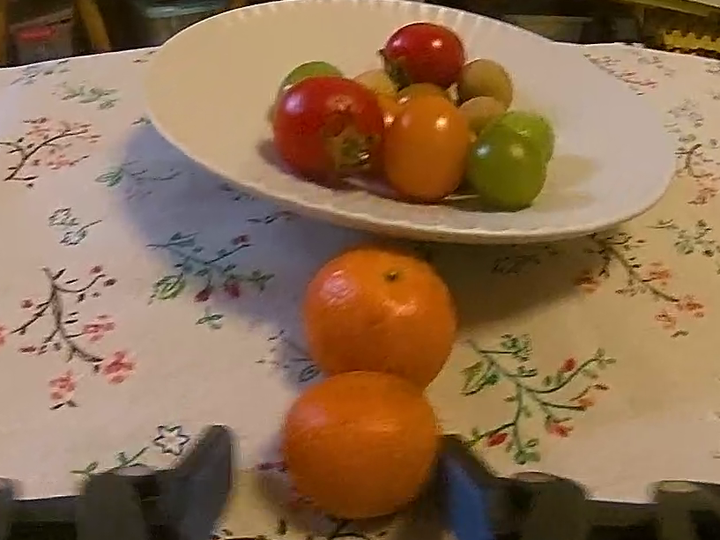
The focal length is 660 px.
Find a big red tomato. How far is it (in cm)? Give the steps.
Position in the image: (326, 119)
Opposite edges: (273, 129), (383, 129)
Apparent span = 383 - 273 = 110 px
Actual span ~ 3.7 cm
Depth = focal length * actual span / apparent span = 660 * 3.7 / 110 = 22.2 cm
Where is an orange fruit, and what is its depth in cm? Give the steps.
Position in the image: (360, 437)
Opposite edges: (360, 372), (360, 518)
Apparent span = 518 - 372 = 146 px
Actual span ~ 3.4 cm
Depth = focal length * actual span / apparent span = 660 * 3.4 / 146 = 15.4 cm
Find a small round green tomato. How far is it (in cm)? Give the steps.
Position in the image: (508, 170)
Opposite edges: (471, 150), (540, 192)
Apparent span = sqrt((540 - 471)**2 + (192 - 150)**2) = 81 px
Actual span ~ 2.7 cm
Depth = focal length * actual span / apparent span = 660 * 2.7 / 81 = 22.0 cm
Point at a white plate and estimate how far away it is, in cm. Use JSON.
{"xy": [213, 79], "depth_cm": 26.2}
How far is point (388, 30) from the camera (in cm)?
32.0
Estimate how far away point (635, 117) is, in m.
0.257
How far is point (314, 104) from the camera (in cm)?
21.4
